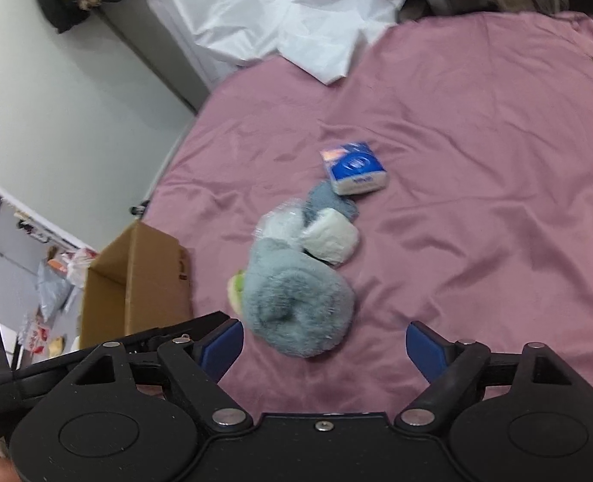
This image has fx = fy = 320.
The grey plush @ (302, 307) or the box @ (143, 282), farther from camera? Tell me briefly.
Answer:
The box.
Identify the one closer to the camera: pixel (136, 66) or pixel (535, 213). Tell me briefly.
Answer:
Pixel (535, 213), I think.
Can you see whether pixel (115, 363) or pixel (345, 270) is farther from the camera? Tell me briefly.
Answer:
Looks like pixel (345, 270).
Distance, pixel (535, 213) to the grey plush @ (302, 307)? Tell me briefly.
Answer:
Best guess: 7.6 in.
